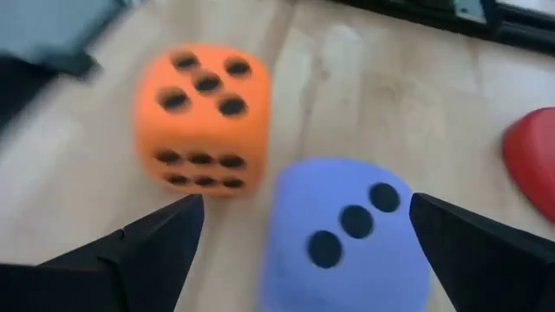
1. How far ahead along the tool axis is the die @ (201,109) from the TCP (inches)?
2.4
2. Sideways, where's the die @ (201,109) compared to the fingertips (inches)? Positive means left.
2.1
3. Do the fingers need to come up or go down in the wrist cam's view to aim at the die @ (201,109)?
up
